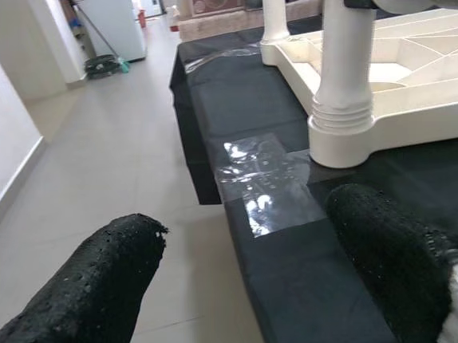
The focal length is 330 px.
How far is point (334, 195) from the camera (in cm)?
10.3
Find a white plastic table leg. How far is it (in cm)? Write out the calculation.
Location: (275, 24)
Edge pixels: (264, 31), (288, 33)
Size in the image = sqrt((288 - 264)^2 + (33 - 31)^2) = 24 px
True size: about 3.9 cm
Depth = focal length * true size / size in the image = 330 * 3.9 / 24 = 53.6 cm
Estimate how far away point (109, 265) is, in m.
0.072
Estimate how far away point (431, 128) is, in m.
0.271
